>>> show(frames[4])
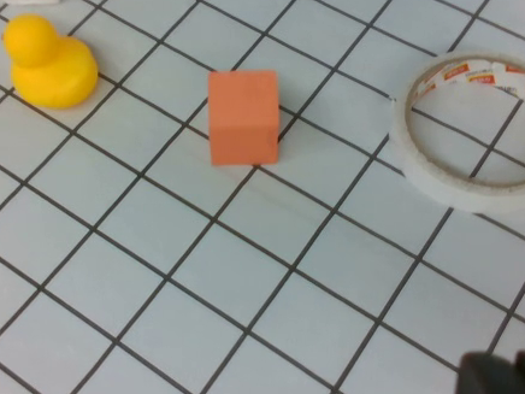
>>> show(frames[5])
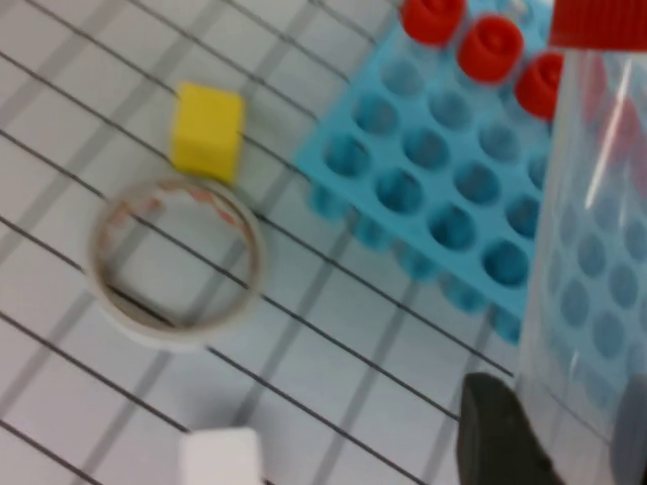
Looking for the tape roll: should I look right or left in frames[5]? Left
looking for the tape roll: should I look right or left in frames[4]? Right
